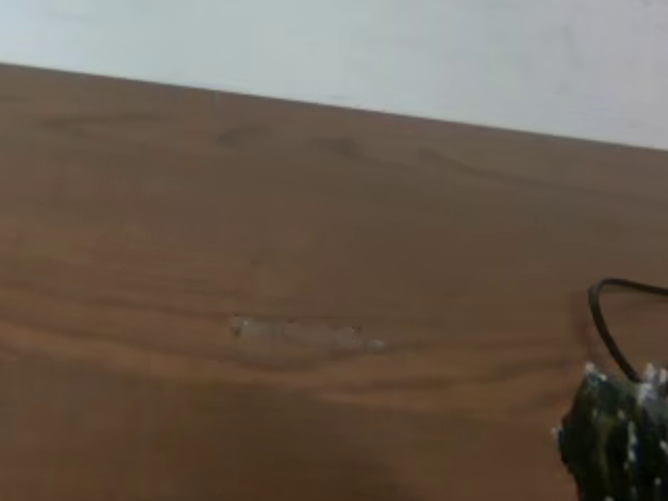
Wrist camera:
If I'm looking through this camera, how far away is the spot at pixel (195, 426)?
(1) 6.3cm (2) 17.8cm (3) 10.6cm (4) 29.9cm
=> 4
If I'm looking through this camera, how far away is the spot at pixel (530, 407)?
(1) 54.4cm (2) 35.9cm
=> 2
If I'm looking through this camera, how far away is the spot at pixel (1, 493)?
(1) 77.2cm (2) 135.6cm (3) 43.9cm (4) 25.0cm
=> 4
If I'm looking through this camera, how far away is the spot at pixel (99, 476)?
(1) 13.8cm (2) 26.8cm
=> 2
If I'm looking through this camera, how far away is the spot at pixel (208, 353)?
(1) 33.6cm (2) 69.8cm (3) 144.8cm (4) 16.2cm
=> 1
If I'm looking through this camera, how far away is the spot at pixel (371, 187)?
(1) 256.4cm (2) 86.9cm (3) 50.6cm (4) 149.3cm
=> 3
